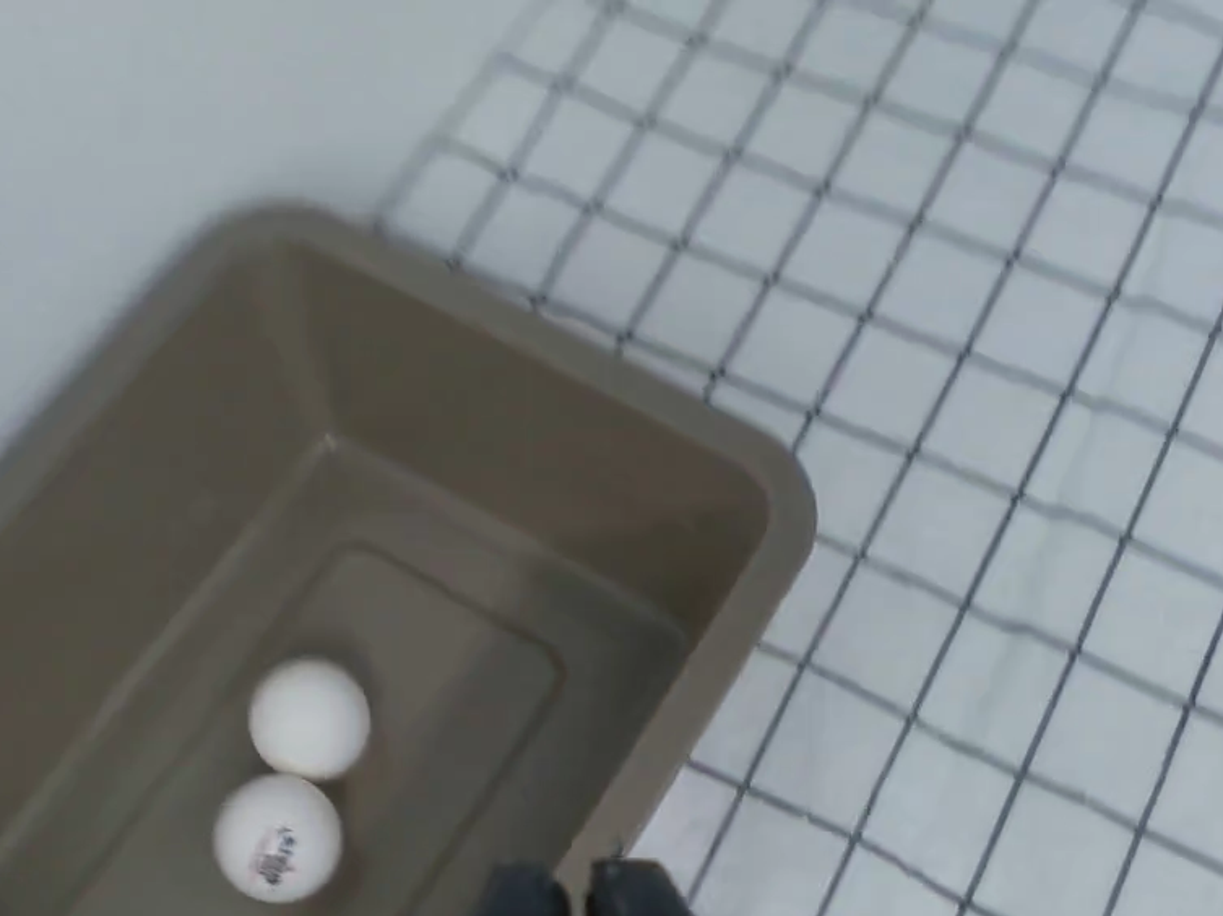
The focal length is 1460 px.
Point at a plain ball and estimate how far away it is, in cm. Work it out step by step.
Pixel: (312, 720)
Edges: (252, 702), (367, 732)
Span in pixels = sqrt((367 - 252)^2 + (732 - 702)^2) = 119 px
Actual span ≈ 3.8 cm
Distance from the camera = focal length * actual span / span in pixels = 1460 * 3.8 / 119 = 46.6 cm
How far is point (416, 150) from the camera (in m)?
0.59
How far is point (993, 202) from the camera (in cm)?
57.6
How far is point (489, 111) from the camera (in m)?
0.61
